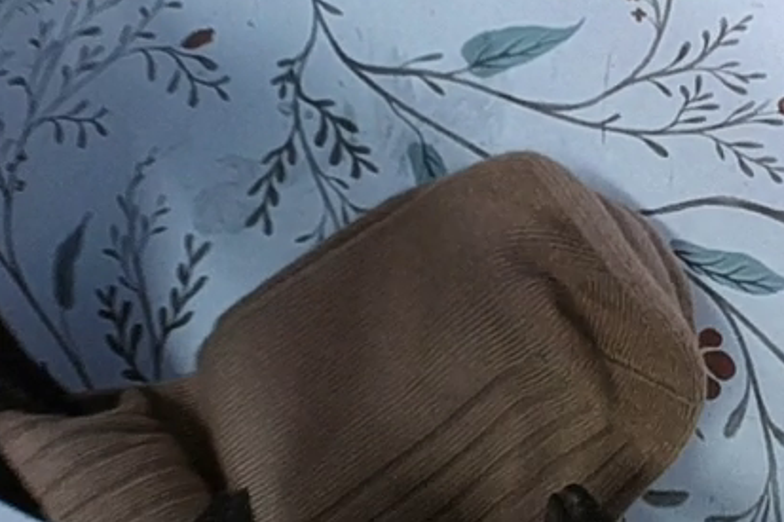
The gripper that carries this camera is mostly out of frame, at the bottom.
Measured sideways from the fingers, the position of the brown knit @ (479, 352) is 1.5 cm to the right.
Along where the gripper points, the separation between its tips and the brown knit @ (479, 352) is 3.1 cm.
